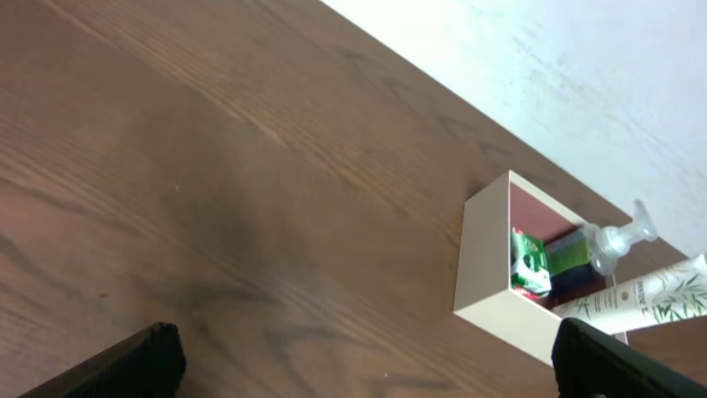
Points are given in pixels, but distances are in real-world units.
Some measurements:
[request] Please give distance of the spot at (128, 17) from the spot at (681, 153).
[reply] Estimated: 92.0 centimeters.
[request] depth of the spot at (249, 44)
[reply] Looks like 54.2 centimeters.
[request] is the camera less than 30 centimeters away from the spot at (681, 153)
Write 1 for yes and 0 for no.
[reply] 0
